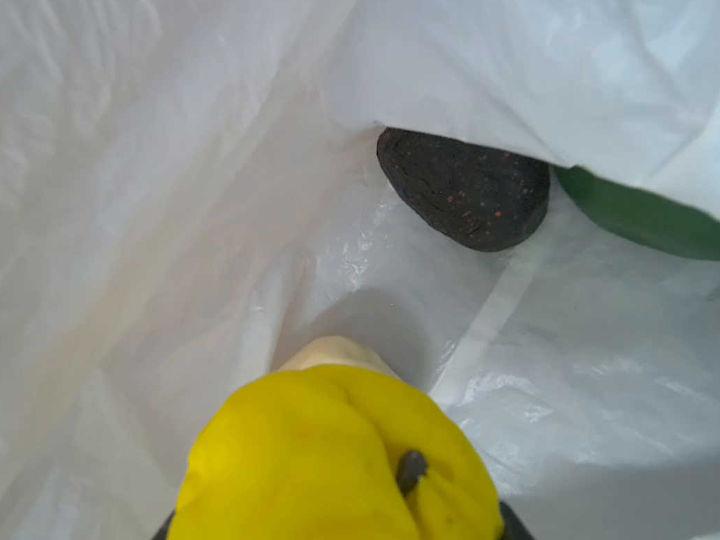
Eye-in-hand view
The Euclidean distance from the dark speckled fruit at 466,189 to pixel 684,188 measures 110 millimeters.
distance from pixel 398,491 to pixel 571,252 is roughly 172 millimeters
The distance from the camera to pixel 506,453 comes out to 213 millimeters.
